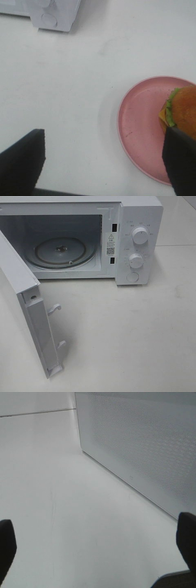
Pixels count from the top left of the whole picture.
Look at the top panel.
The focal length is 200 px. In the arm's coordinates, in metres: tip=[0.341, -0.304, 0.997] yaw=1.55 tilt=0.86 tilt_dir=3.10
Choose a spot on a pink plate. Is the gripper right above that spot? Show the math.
Pink plate: at (141, 123)
Where the gripper would land: (96, 181)
Error right in the picture ≈ 0.088 m
Error up in the picture ≈ 0.105 m
Picture right, in the arm's axes = (cos(yaw), sin(yaw)) = (cos(1.55), sin(1.55)) = (0.021, 1.000)
Picture up, in the arm's axes = (-sin(yaw), cos(yaw)) = (-1.000, 0.021)
Move = error right · picture right + error up · picture up = 0.088 · (0.021, 1.000) + 0.105 · (-1.000, 0.021) = (-0.103, 0.090) m
Goal = tip + move = (0.341, -0.304) + (-0.103, 0.090) = (0.238, -0.214) m
Length of the move = √((-0.103)² + 0.090²) = 0.137 m
Lined up (within 0.02 m)? 0.137 ≥ 0.02, so no
